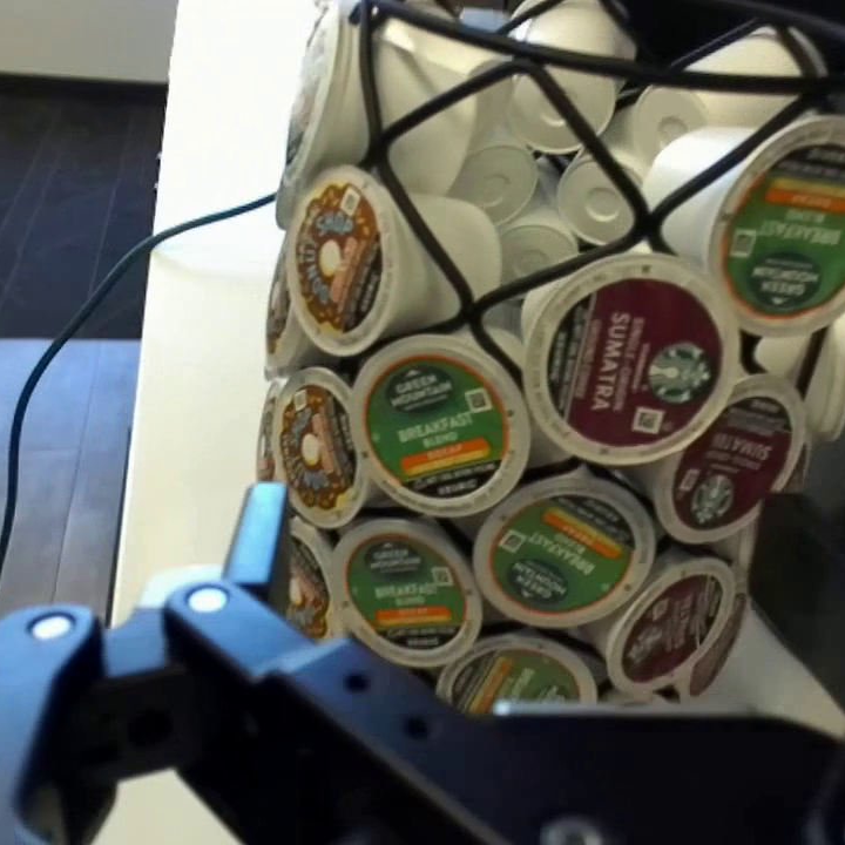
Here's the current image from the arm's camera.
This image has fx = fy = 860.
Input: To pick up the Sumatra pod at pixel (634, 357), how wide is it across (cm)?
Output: Approx. 5 centimeters
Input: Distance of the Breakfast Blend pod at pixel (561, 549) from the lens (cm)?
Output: Approx. 23 centimeters
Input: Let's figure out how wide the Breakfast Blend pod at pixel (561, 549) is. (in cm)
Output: Approx. 5 centimeters
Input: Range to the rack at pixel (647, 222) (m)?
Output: Approx. 0.20 meters
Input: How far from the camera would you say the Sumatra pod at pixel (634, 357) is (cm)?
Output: Approx. 20 centimeters
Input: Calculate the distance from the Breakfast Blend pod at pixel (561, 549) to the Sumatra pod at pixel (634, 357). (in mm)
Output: Approx. 61 millimeters
